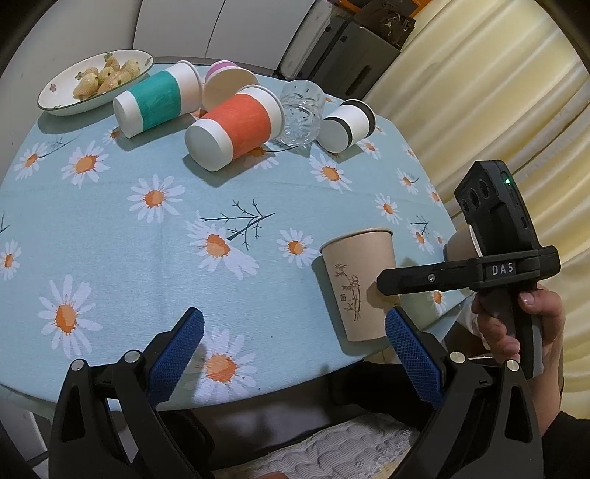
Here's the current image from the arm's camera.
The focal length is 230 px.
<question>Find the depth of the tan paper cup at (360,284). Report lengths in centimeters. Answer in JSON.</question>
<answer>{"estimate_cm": 17.2}</answer>
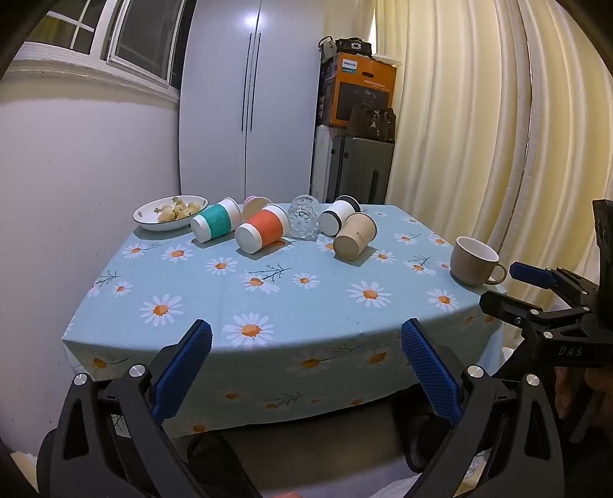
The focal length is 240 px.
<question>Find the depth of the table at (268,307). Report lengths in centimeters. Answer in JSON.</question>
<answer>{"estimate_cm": 30.9}</answer>
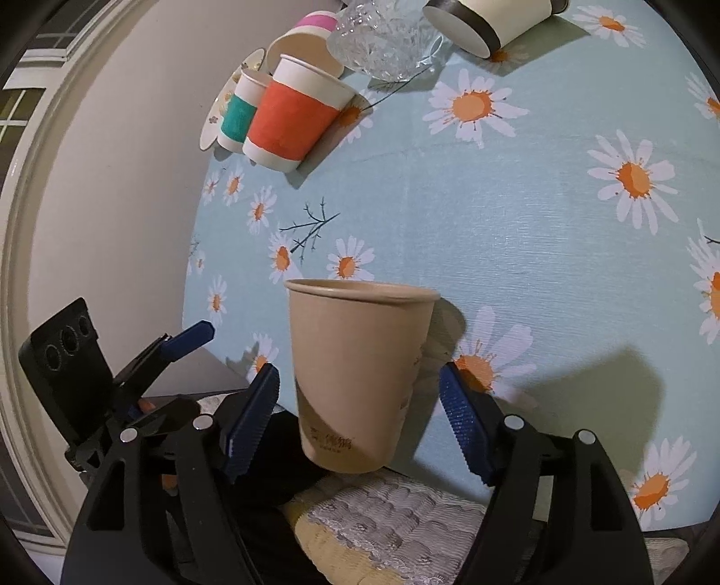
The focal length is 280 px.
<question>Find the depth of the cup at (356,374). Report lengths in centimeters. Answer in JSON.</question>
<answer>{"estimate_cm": 10.2}</answer>
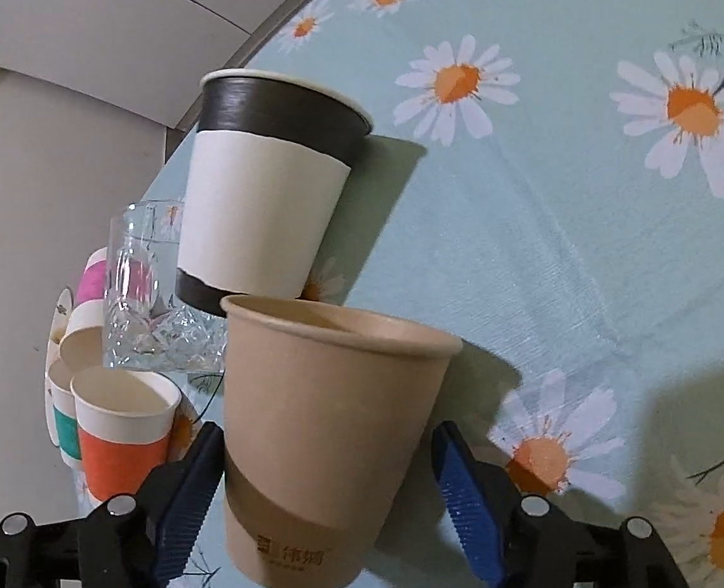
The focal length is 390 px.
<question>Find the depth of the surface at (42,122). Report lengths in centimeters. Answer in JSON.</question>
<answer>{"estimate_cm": 86.5}</answer>
